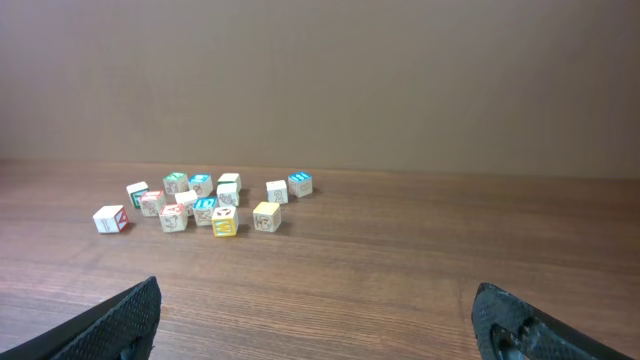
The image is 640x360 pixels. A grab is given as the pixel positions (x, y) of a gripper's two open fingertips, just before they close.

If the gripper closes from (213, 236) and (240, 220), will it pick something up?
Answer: Yes

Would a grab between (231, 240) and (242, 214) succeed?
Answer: Yes

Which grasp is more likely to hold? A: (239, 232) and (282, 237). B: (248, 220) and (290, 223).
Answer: B

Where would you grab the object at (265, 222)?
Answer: [[248, 225], [288, 219]]

